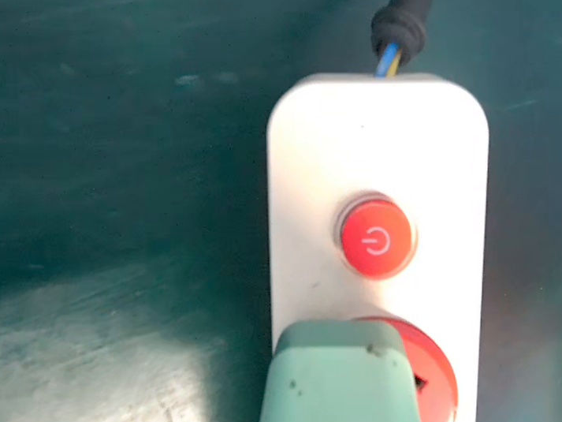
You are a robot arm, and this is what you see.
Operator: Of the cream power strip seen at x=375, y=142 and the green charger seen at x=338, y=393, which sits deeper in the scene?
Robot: the cream power strip
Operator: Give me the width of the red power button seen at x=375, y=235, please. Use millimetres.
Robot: 15 millimetres
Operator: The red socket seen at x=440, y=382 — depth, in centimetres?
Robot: 11 centimetres
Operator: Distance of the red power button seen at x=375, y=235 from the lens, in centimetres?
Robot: 10 centimetres
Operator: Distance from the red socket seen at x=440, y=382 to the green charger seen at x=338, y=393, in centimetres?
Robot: 3 centimetres
